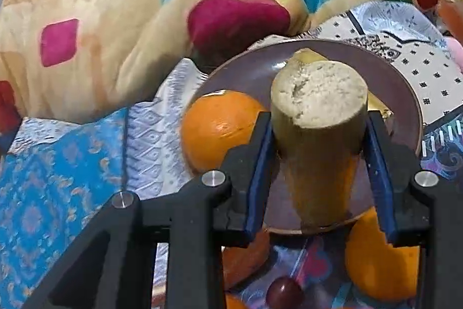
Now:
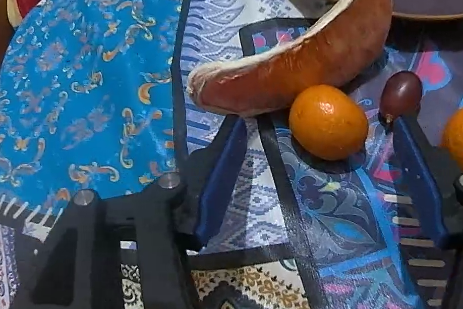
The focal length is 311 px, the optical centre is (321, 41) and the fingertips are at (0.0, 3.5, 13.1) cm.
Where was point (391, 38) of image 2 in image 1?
[282, 237]
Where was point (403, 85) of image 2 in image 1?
[281, 288]
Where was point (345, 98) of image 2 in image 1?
[235, 300]
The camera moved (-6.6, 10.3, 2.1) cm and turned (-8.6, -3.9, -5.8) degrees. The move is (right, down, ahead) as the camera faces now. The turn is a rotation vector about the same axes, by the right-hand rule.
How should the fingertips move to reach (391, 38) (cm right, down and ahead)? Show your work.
In image 1: (282, 237)
Lens distortion: too large to triangulate
Depth by eye ≈ 17.9 cm
Right of the camera = (x - centre x) · depth / focal length = (391 - 321) · 17.9 / 311 = 4.0 cm
Down from the camera = (y - centre y) · depth / focal length = (38 - 41) · 17.9 / 311 = -0.2 cm
From the fingertips = (right, down, depth) - fingertips = (4.0, -0.2, 17.9) - (0.0, 3.5, 13.1) = (4.0, -3.7, 4.8) cm
Would closing now pinch that exact spot? no
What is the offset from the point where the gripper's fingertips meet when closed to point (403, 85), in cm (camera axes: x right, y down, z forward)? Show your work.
In image 1: (281, 288)
Lens distortion: too large to triangulate
Depth by eye ≈ 14.0 cm
Right of the camera = (x - centre x) · depth / focal length = (403 - 321) · 14.0 / 311 = 3.7 cm
Down from the camera = (y - centre y) · depth / focal length = (85 - 41) · 14.0 / 311 = 2.0 cm
From the fingertips = (right, down, depth) - fingertips = (3.7, 2.0, 14.0) - (0.0, 3.5, 13.1) = (3.7, -1.5, 0.9) cm
Would closing now pinch that exact spot? maybe
